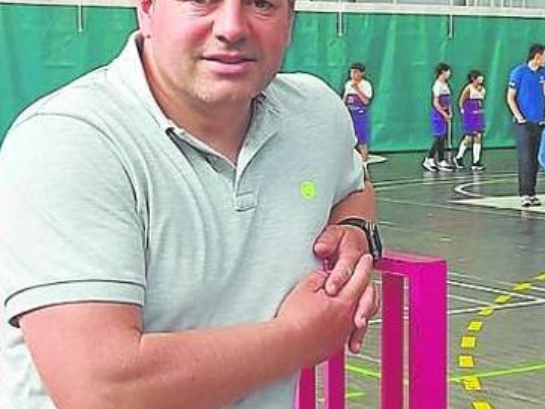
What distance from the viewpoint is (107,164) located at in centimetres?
195

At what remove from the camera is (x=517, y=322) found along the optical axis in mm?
10328

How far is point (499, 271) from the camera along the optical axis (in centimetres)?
1280

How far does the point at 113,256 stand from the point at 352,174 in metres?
0.66

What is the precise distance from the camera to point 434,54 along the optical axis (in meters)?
27.7

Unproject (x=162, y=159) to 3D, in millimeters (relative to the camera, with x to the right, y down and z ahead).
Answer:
(-151, -62, 2013)

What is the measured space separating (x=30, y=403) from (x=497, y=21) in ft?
88.0

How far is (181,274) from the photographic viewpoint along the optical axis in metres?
2.00

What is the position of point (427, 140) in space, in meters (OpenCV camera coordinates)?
(2.98, -1.24, 28.17)

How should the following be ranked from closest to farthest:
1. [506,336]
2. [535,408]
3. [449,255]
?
[535,408] → [506,336] → [449,255]

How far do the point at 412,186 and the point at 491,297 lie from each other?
31.2 feet

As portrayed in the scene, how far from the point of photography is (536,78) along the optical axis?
18.4 meters

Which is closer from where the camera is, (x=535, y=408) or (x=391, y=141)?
(x=535, y=408)

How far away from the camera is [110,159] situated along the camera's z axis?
1.95 metres

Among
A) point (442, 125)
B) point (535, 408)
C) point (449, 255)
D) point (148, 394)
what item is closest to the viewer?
point (148, 394)

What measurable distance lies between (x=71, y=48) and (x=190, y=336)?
22821 mm

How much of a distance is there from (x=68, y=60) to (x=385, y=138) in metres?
6.47

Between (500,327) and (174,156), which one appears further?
(500,327)

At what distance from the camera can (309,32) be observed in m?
26.2

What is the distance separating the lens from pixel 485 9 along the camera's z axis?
28.1 meters

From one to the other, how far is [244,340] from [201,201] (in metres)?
0.20

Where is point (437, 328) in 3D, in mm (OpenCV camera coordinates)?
(279, 209, 2468)

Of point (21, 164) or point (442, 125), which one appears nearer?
point (21, 164)
